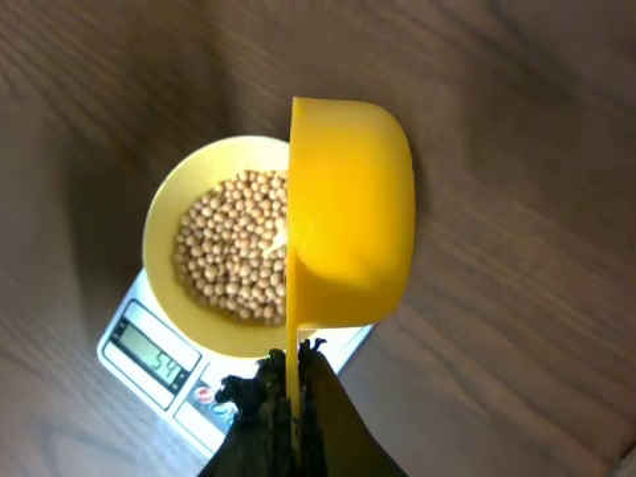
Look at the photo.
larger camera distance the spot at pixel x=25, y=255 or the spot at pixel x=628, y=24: the spot at pixel x=25, y=255
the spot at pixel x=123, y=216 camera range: 12.9 inches
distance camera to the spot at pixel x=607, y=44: 11.1 inches
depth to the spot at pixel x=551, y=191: 11.2 inches
